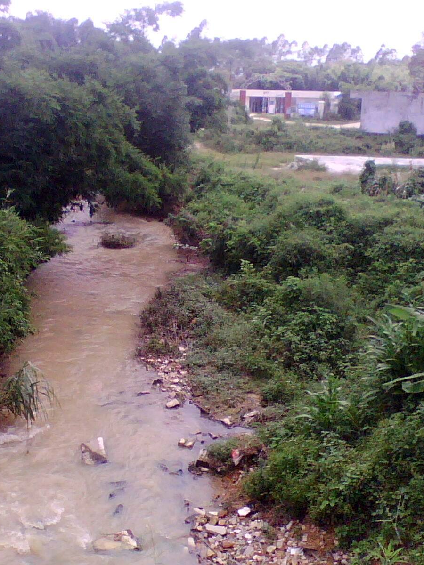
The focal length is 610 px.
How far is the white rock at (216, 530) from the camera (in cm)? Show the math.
Opposite edges: (204, 527), (226, 531)
Real size ≈ 19.4 cm
Apparent size = √((226 - 204)² + (531 - 527)²) = 22 px
Distance = focal length · real size / apparent size = 610 · 19.4 / 22 = 537.9 cm
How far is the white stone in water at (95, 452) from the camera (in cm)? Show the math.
Opposite edges: (80, 450), (105, 450)
Real size ≈ 26.7 cm
Apparent size = 105 - 80 = 25 px
Distance = focal length · real size / apparent size = 610 · 26.7 / 25 = 651.5 cm
